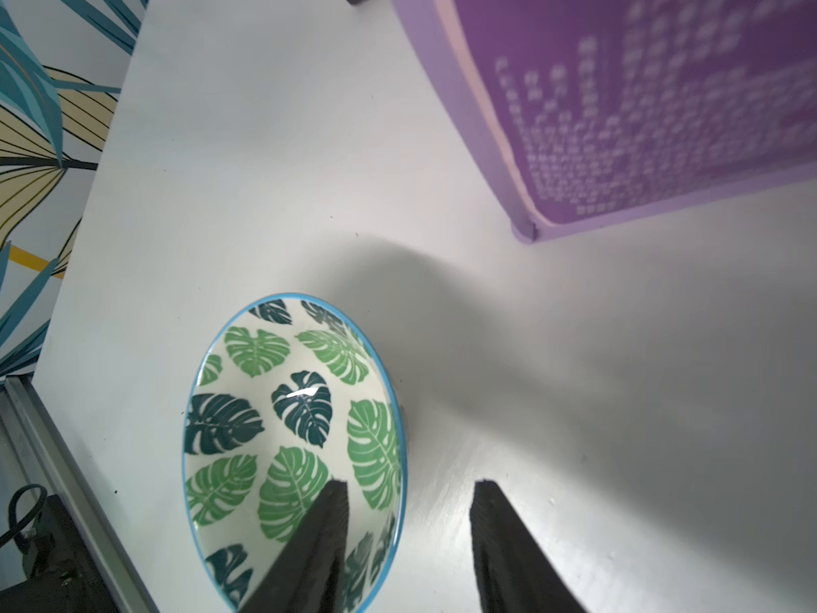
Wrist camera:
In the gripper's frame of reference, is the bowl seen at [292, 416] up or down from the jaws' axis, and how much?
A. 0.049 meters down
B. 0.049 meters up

A

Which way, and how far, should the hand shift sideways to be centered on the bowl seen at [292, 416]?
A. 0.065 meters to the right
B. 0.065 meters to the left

B

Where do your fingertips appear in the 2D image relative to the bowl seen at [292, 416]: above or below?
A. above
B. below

B

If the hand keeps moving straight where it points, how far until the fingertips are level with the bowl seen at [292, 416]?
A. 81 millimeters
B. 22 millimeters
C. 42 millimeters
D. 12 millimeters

A

